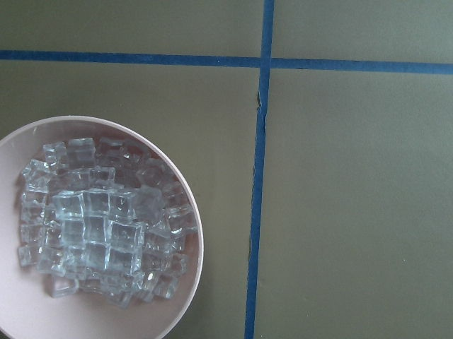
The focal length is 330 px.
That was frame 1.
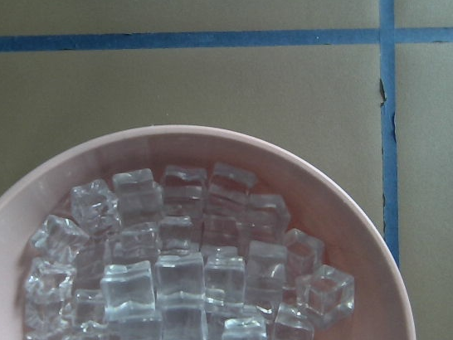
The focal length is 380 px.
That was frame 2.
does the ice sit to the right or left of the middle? left
